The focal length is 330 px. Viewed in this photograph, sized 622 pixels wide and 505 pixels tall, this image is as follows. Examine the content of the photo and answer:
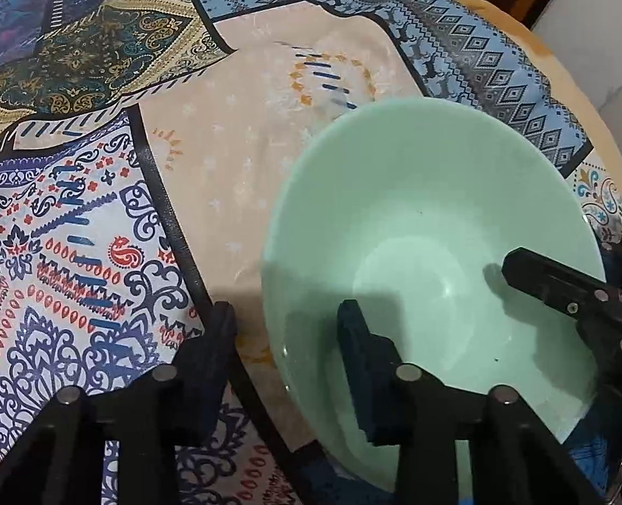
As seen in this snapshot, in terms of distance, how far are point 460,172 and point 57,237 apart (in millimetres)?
185

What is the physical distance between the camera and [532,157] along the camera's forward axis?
121mm

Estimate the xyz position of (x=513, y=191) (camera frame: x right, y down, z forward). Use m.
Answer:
(0.095, -0.026, 0.132)

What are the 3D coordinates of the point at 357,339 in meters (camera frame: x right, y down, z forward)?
(0.014, 0.026, 0.096)

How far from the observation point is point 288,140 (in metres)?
0.151

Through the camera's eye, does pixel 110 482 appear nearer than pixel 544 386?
Yes

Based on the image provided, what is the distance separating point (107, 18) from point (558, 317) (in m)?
0.399

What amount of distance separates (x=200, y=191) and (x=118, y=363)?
0.082 m

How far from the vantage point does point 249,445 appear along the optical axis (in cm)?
10.4

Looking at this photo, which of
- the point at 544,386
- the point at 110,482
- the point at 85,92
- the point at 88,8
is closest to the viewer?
the point at 110,482

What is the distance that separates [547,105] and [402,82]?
0.347 feet

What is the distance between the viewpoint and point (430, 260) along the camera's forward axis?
145mm

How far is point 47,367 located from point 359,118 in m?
0.160

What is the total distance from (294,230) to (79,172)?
0.369ft

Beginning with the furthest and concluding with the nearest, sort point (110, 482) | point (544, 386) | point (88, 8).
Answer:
point (88, 8)
point (544, 386)
point (110, 482)

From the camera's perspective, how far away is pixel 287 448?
0.107m

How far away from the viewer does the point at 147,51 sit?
0.202 meters

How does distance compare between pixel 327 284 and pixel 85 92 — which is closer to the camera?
pixel 327 284

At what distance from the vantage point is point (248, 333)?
12.2 cm

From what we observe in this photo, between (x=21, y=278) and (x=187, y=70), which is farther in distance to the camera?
(x=187, y=70)

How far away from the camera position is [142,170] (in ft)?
0.439

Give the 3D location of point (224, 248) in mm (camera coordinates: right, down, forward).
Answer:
(-36, -1, 133)

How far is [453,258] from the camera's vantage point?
0.146 m
